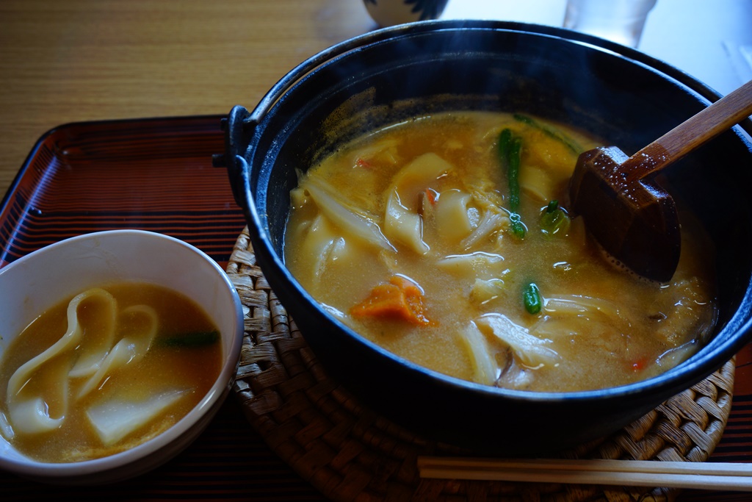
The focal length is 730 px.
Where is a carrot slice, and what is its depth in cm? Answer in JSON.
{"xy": [394, 303], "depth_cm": 28.4}
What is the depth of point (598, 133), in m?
0.365
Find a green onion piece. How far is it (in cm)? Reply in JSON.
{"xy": [512, 176], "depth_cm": 34.4}
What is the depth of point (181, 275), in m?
0.292
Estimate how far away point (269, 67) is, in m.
0.453
